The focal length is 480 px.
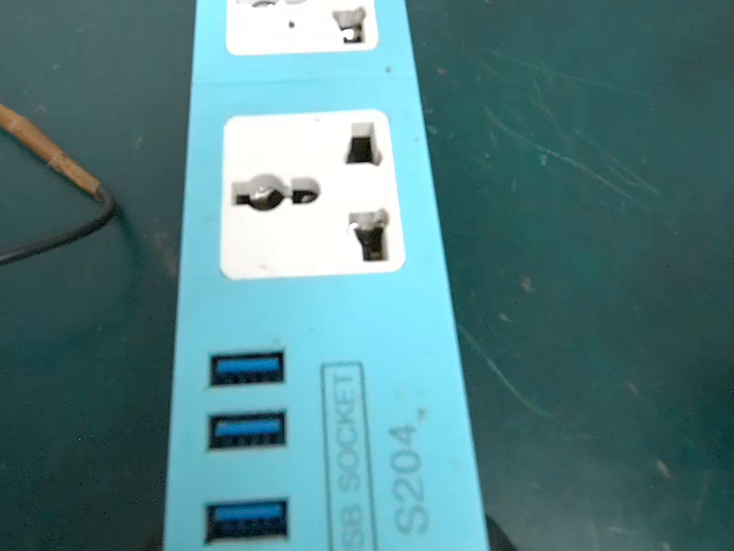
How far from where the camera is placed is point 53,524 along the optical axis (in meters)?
0.092

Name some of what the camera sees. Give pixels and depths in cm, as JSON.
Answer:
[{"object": "power strip", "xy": [321, 313], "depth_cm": 7.9}]

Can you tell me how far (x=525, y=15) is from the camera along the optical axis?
147 mm

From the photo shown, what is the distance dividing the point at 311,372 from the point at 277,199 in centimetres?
3.2

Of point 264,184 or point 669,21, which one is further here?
point 669,21

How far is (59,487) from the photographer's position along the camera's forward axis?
0.094 metres

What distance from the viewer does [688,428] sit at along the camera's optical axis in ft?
0.357

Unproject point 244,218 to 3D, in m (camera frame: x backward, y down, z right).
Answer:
(-0.083, -0.009, -0.022)

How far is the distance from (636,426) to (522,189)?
0.186ft

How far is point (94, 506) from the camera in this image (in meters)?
0.094

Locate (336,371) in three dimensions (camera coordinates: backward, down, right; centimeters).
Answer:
(-7.5, 1.4, -0.5)

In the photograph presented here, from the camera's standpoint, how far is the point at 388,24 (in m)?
0.100

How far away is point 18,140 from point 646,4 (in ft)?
0.606

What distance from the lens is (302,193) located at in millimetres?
89

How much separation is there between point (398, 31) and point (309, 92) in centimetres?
2.3

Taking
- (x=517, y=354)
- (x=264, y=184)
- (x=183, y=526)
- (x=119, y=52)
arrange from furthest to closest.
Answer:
1. (x=119, y=52)
2. (x=517, y=354)
3. (x=264, y=184)
4. (x=183, y=526)

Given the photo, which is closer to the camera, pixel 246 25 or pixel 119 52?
pixel 246 25

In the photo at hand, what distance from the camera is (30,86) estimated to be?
126 millimetres
